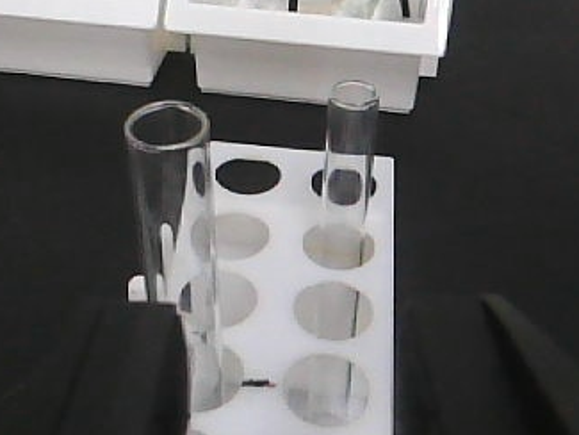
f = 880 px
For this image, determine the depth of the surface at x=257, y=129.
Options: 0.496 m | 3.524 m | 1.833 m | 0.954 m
0.496 m
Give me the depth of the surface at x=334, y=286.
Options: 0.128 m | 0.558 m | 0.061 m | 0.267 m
0.267 m
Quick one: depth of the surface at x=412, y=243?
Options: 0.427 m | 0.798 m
0.427 m
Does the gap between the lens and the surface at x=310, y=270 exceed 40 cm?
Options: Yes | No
No
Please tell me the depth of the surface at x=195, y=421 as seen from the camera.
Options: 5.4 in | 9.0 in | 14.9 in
9.0 in
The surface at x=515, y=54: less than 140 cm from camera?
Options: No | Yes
Yes
